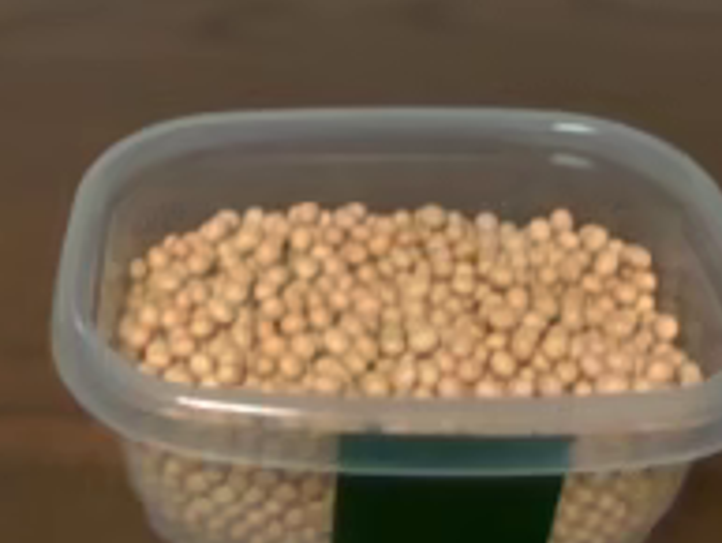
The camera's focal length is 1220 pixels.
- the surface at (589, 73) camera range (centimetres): 51.2
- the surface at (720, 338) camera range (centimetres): 28.7
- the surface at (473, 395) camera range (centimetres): 28.1
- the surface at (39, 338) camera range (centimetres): 36.3
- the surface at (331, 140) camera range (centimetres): 33.2
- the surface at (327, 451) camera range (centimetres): 25.0
